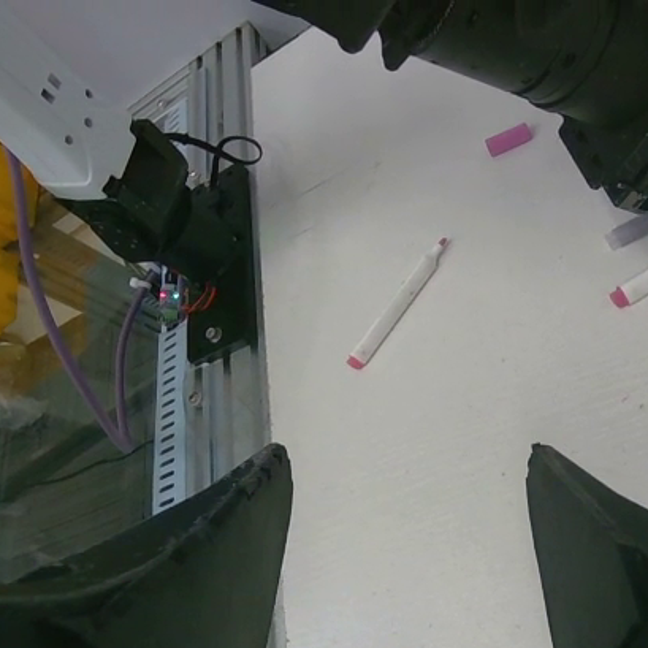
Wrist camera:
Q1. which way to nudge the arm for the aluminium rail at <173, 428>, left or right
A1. Should be left.

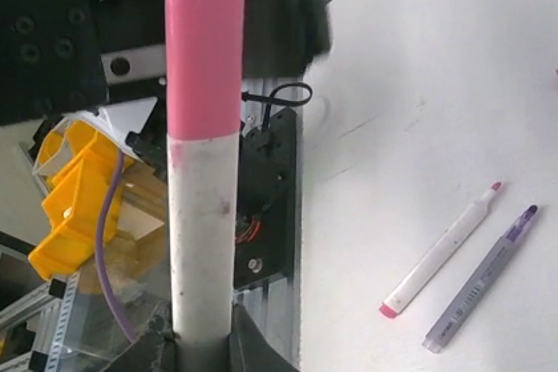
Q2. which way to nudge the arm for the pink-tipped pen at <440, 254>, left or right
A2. Should be right.

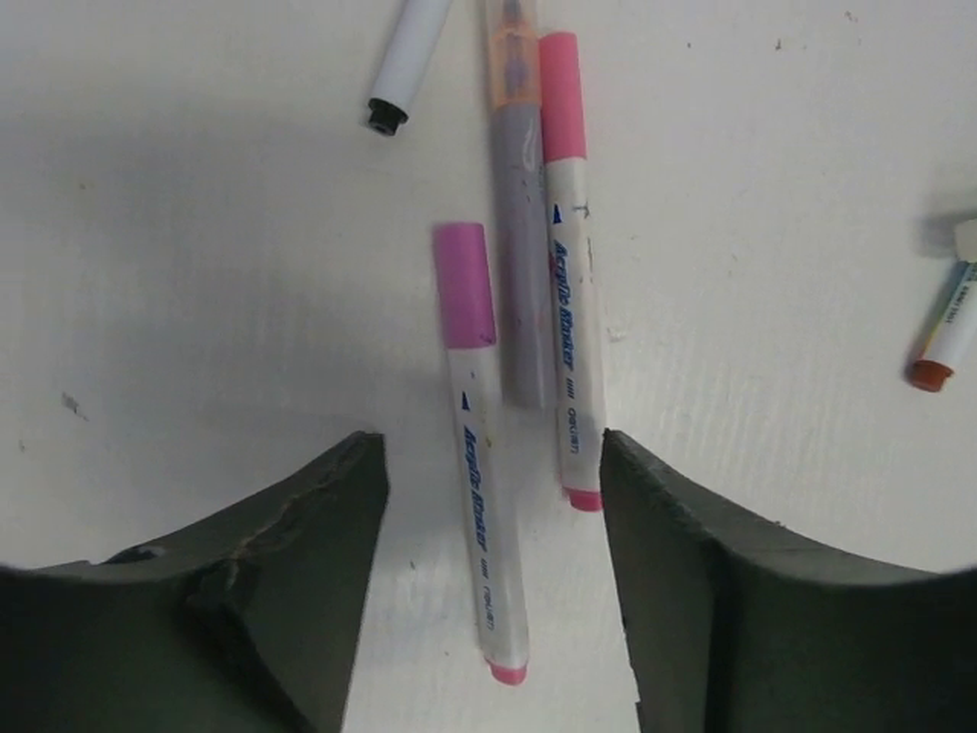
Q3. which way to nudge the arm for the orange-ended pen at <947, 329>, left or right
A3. Should be right.

